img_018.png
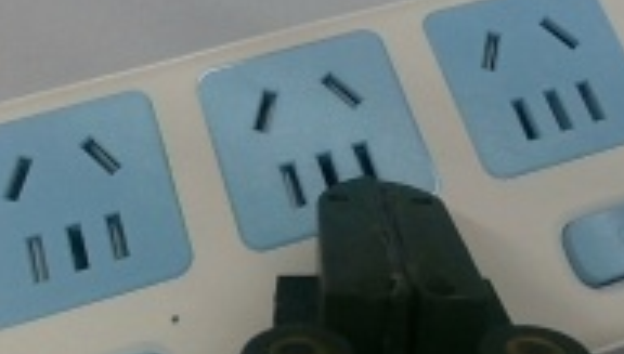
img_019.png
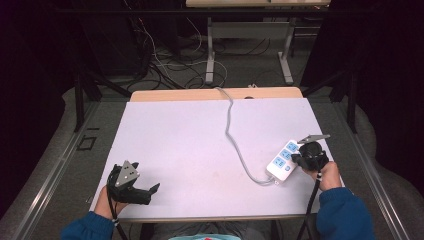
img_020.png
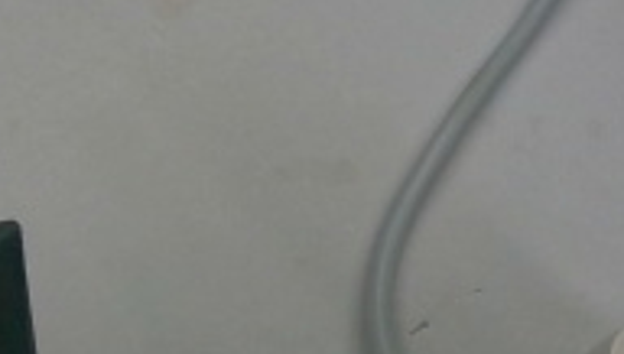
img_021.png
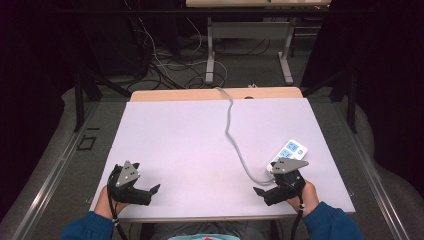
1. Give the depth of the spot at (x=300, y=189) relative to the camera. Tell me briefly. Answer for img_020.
7.8 inches from the camera.
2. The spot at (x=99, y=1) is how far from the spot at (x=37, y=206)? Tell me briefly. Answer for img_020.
About 3.1 inches apart.
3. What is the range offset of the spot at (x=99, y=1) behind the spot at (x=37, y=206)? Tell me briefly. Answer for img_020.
Estimated 1.7 inches.
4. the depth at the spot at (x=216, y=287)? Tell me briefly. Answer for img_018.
Estimated at 4.3 inches.
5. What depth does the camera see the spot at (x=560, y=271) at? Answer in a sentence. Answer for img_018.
It's about 4.5 inches away.
